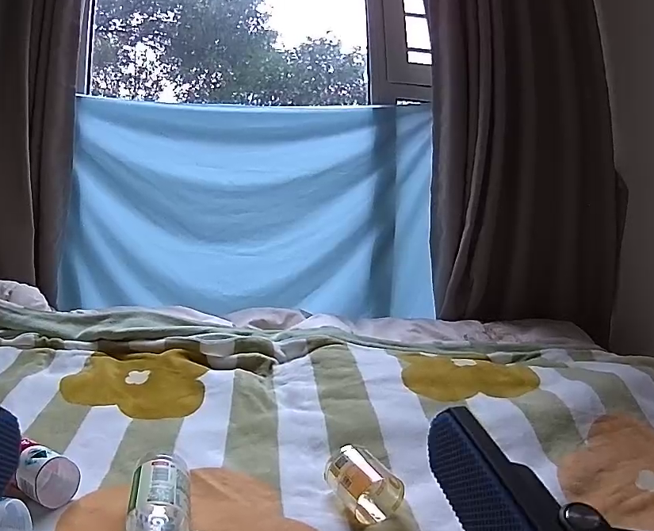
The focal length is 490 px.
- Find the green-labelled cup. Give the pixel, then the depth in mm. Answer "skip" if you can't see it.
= x=158, y=498, 386 millimetres
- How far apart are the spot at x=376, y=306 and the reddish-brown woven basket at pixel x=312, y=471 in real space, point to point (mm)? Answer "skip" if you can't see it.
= skip
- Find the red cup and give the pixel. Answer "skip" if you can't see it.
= x=47, y=472
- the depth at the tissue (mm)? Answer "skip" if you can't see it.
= skip
